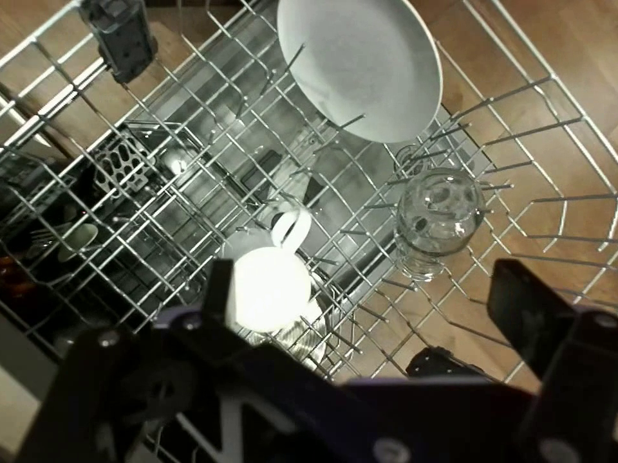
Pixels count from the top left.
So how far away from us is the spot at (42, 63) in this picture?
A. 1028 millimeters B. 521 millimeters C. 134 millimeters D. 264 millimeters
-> A
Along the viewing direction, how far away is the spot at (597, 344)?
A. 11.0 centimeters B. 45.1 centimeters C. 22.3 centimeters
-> A
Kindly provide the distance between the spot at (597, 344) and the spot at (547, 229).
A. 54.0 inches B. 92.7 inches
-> A
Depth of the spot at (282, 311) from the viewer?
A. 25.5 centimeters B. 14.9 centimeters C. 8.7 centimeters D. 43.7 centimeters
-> D
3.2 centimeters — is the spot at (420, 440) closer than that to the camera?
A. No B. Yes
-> A
